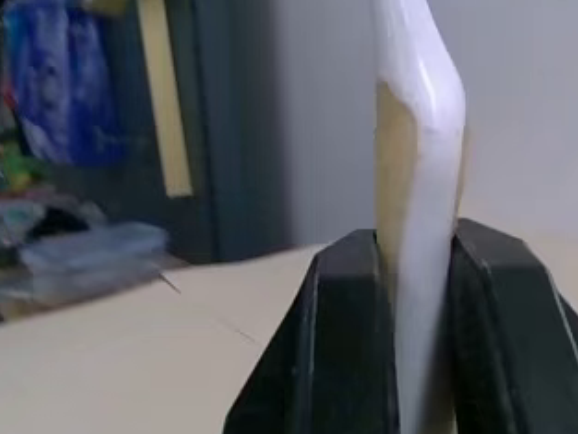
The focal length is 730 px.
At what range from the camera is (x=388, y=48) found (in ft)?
0.276

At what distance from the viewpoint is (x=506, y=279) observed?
0.228 feet

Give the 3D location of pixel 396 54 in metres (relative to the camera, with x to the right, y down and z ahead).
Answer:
(0.012, -0.019, 0.082)

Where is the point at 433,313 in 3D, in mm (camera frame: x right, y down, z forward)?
(15, 10, 77)

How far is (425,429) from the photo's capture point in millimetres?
77

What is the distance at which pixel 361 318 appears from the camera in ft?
0.217

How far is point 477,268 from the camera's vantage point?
2.82 inches

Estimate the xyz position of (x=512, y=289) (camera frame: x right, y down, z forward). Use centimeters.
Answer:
(2.1, 0.7, 6.8)

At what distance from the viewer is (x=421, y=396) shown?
0.077 metres

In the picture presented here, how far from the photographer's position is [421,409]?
7.7 cm

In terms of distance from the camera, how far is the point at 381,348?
6.4 centimetres

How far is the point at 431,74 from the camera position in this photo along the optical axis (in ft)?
0.259
